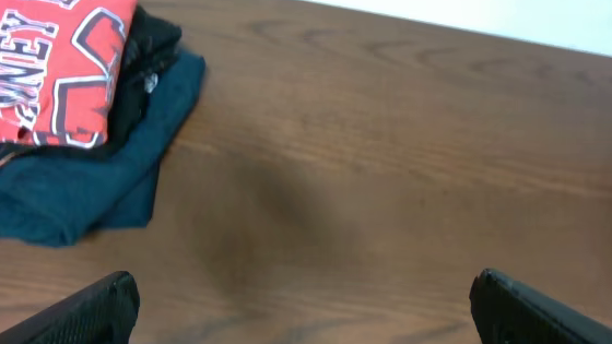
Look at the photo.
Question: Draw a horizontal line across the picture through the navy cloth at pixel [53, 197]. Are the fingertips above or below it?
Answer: Below

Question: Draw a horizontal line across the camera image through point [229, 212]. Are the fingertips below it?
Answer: Yes

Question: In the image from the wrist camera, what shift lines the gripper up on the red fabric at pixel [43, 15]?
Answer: Left by 9.4 inches, up by 2.1 inches

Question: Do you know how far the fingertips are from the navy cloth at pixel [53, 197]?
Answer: 12.1 inches

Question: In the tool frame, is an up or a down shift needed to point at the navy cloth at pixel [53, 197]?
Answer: Down

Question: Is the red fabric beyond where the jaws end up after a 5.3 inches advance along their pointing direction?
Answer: Yes

